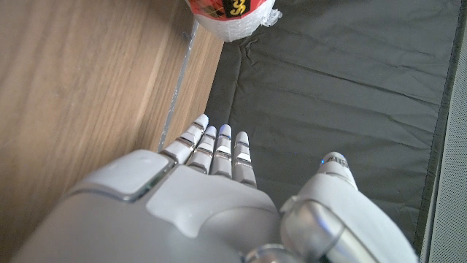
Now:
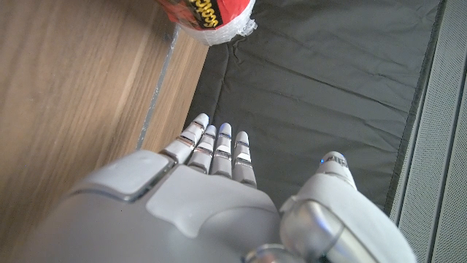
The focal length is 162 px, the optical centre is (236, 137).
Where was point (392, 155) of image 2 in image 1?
[424, 152]
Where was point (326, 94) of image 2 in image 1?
[346, 90]
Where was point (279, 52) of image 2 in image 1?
[294, 51]
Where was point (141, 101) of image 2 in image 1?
[161, 103]
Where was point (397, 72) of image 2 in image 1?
[423, 62]
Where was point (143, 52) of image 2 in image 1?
[164, 50]
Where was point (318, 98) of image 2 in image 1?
[337, 95]
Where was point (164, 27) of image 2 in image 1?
[183, 26]
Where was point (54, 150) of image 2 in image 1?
[79, 153]
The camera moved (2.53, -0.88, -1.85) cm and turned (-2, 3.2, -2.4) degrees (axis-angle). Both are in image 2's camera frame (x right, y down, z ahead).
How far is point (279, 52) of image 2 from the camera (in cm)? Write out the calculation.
In image 1: (294, 51)
Lens distortion: small, but non-square pixels can throw off triangulation
Estimated depth ≈ 59.5 cm
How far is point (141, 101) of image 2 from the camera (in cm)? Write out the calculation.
In image 1: (161, 103)
Lens distortion: small
Without the rotation = (161, 103) rotated by (2, -3.2, 2.4) degrees = (151, 93)
Disparity in x = 151 - 141 = 10 px
Pixels from centre = 151 - 236 = -85 px
Depth = (focal length * move right - pixels from centre * move ahead) / disparity = (162 * 2.53 - (-85) * (-1.85)) / 10 = (409.86 - 157.25) / 10 = 252.61 / 10 = 25.3 cm
